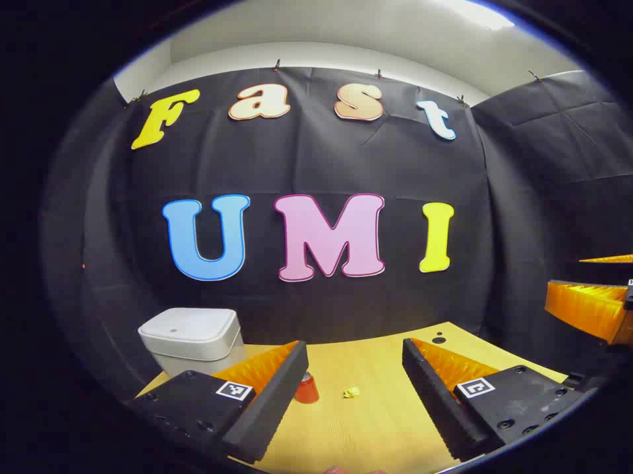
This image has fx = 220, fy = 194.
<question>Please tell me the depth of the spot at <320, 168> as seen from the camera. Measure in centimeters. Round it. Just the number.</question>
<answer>70</answer>
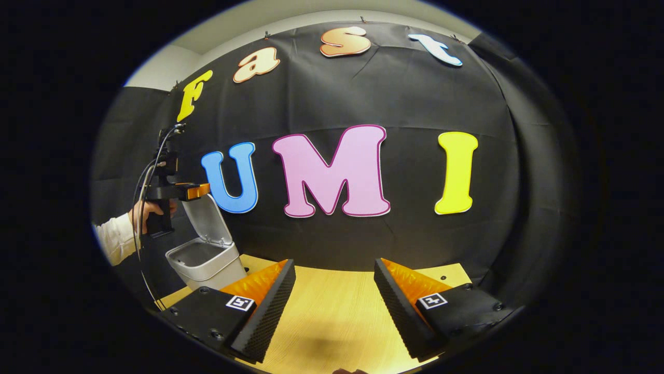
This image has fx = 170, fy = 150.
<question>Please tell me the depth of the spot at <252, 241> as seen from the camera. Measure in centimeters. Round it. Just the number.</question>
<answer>72</answer>
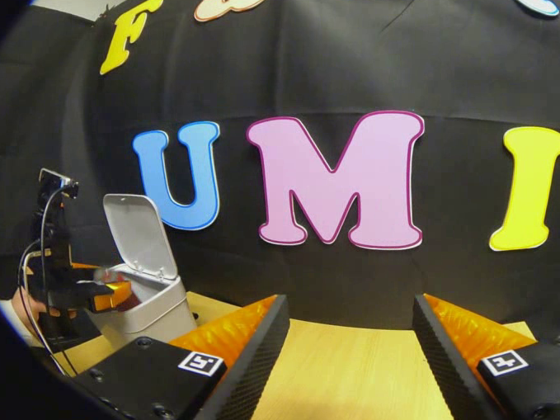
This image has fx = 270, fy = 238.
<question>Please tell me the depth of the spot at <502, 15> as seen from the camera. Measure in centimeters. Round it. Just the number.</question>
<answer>27</answer>
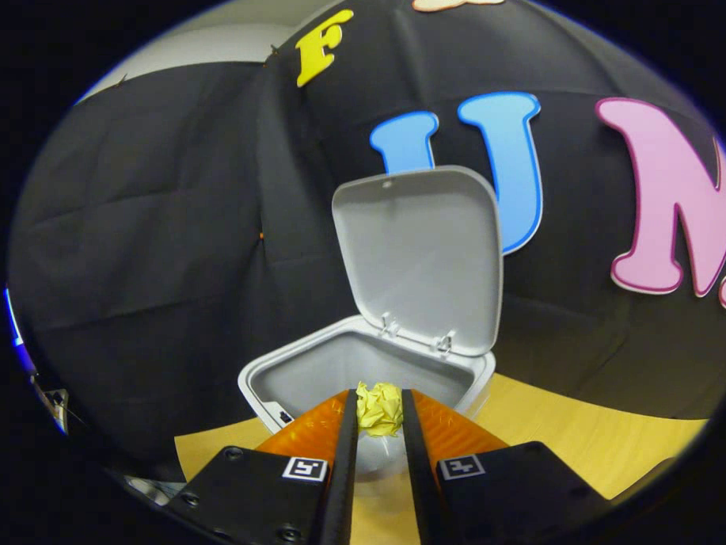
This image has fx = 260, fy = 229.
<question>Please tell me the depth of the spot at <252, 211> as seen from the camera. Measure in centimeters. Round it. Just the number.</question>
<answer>49</answer>
